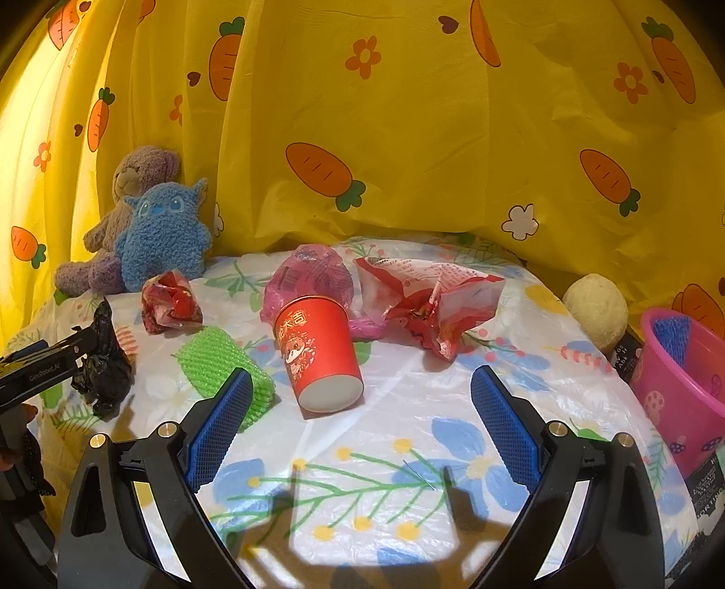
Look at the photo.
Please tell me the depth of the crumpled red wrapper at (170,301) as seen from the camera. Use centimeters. 27.5 centimeters
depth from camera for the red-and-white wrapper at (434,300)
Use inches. 8.4 inches
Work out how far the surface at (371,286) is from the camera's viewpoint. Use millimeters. 301 millimeters
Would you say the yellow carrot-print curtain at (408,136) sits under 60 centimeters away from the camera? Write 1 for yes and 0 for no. 1
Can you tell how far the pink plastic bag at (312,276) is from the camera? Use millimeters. 263 millimeters
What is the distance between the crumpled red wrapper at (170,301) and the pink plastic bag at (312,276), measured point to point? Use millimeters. 180 millimeters
